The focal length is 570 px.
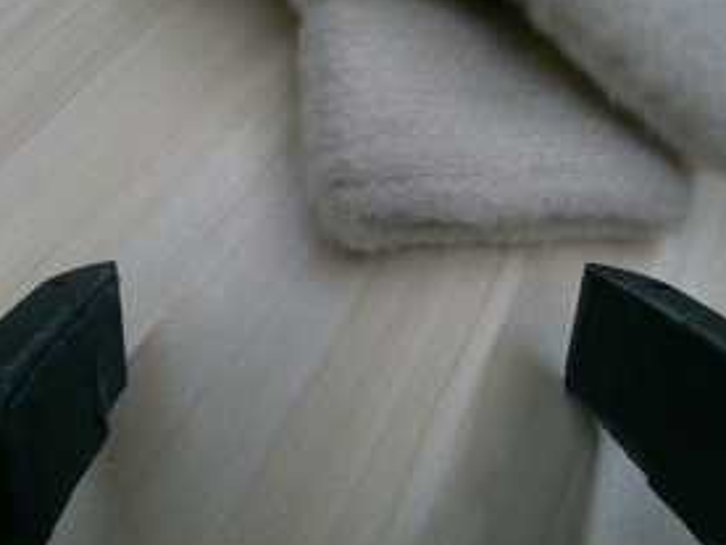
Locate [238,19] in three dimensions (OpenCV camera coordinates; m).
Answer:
(-0.032, -0.065, 0.144)

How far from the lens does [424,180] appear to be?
0.333 ft

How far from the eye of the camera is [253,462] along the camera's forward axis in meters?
0.096

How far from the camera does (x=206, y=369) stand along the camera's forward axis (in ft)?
0.335

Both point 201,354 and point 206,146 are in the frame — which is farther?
point 206,146

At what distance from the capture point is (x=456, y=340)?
0.361 ft

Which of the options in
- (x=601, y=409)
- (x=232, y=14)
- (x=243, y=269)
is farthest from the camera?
(x=232, y=14)

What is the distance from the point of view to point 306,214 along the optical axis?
119mm

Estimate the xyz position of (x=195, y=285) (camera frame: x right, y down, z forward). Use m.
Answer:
(-0.033, 0.003, 0.109)

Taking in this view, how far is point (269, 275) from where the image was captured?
11.2 cm

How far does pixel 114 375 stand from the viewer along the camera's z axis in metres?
0.083

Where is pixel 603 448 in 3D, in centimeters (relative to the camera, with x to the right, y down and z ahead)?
(4.1, 3.0, 10.4)

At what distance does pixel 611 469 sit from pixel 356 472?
4.3cm

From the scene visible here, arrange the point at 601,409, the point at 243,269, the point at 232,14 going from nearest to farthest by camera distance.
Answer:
the point at 601,409 < the point at 243,269 < the point at 232,14

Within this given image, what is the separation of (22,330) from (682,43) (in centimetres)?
10.7

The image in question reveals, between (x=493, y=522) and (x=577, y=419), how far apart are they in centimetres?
2.4

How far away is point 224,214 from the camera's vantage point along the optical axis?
4.61 inches

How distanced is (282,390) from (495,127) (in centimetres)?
6.2

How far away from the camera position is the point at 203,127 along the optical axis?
0.416 feet

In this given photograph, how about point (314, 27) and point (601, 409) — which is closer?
point (601, 409)

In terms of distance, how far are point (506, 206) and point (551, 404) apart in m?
0.036

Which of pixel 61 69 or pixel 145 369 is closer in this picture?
pixel 145 369

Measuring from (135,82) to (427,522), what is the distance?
4.48 inches
